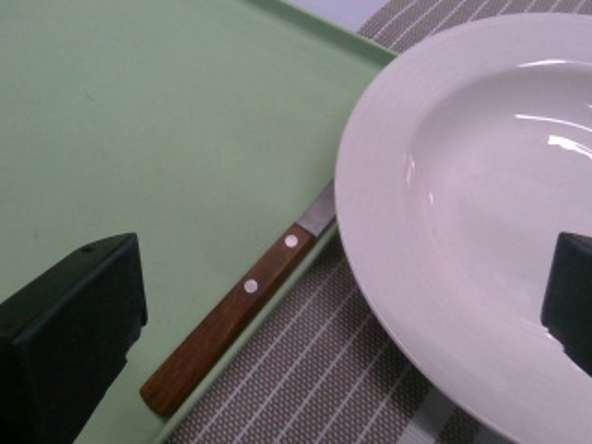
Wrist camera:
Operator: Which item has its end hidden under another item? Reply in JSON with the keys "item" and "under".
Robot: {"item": "knife", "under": "white plate"}
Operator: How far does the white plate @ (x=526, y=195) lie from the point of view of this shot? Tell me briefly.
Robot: Looks like 19.7 centimeters.
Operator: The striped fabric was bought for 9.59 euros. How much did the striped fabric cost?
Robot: The striped fabric cost 9.59 euros.
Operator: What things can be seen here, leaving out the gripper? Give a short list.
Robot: White plate, wooden-handled knife, green tray, striped cloth
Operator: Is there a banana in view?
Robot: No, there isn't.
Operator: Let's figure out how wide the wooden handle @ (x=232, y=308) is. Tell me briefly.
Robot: Close to 1.6 centimeters.
